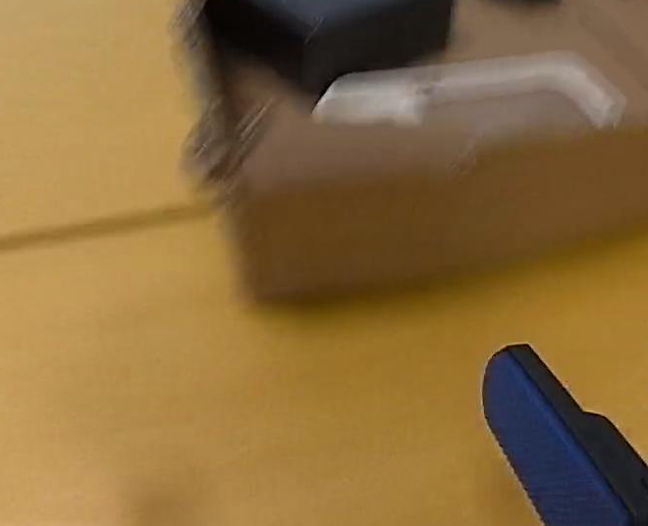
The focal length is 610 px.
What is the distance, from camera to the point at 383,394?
19.9 cm

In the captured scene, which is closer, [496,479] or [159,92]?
[496,479]

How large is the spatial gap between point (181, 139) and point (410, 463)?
17.4 centimetres

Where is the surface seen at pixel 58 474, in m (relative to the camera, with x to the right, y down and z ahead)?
(-0.081, 0.071, 0.172)

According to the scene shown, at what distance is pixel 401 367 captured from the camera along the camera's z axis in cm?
20.5

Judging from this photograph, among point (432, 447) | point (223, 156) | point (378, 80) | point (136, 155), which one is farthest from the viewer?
point (378, 80)

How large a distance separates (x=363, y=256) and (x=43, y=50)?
0.791ft

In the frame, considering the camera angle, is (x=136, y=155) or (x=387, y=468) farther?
(x=136, y=155)

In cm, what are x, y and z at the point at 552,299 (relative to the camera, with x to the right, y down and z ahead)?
(8.9, 1.7, 22.4)

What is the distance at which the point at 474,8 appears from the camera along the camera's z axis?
0.349m

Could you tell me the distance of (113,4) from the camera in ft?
1.136

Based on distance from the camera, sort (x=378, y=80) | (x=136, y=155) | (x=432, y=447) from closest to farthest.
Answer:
1. (x=432, y=447)
2. (x=136, y=155)
3. (x=378, y=80)

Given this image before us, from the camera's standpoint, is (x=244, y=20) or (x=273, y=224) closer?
(x=273, y=224)

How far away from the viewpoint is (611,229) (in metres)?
0.228

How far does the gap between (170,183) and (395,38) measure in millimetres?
130

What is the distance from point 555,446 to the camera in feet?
0.295

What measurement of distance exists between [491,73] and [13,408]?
27.7 centimetres

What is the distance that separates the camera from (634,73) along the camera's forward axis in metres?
0.317

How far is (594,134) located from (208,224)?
15.0 cm

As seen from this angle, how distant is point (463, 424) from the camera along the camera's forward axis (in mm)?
193

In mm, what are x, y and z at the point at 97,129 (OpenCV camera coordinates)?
(-108, -63, 269)

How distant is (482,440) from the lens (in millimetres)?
189

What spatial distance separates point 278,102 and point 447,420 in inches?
6.51
